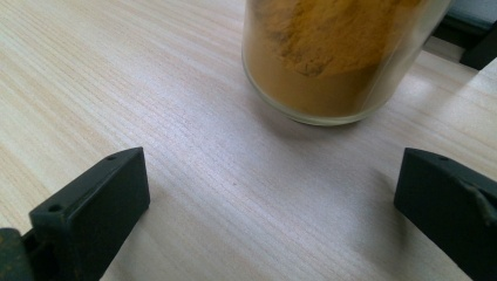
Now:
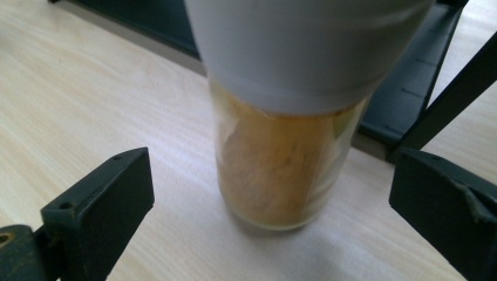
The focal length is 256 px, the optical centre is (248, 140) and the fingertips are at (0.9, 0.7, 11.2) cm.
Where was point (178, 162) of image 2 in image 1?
[187, 52]
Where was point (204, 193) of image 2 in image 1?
[222, 87]
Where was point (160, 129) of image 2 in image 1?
[164, 17]
